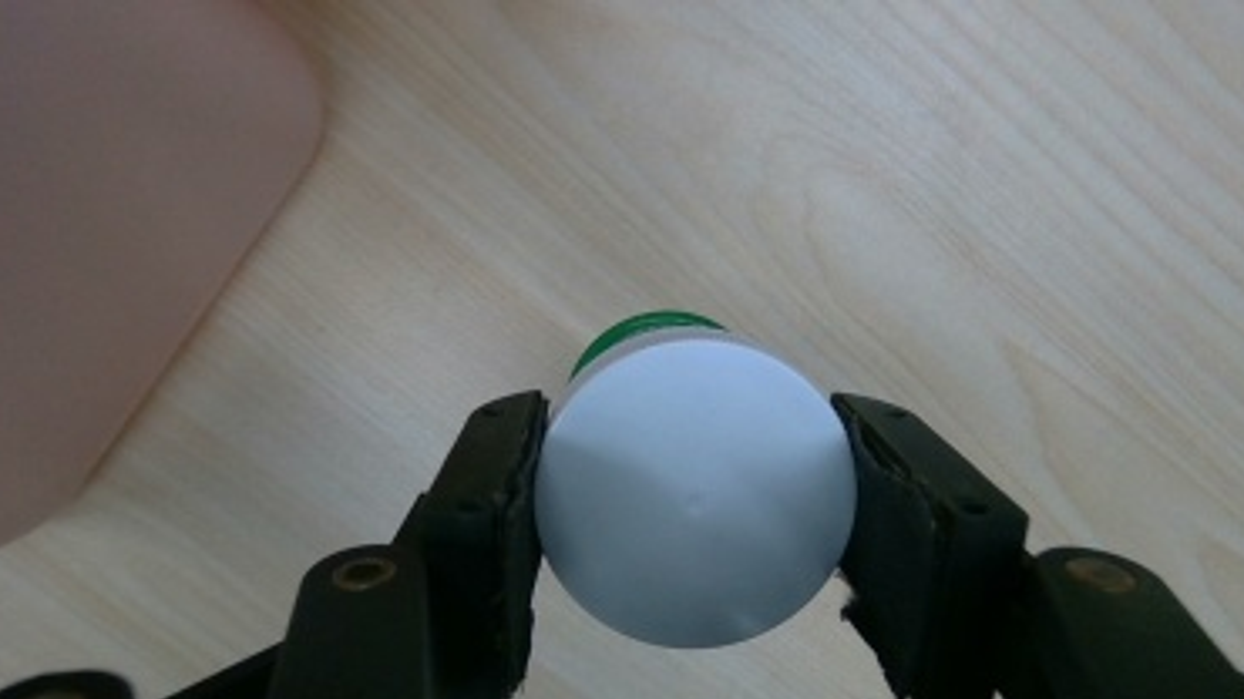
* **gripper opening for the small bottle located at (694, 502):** 1.5 inches
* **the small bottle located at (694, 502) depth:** 3.5 inches
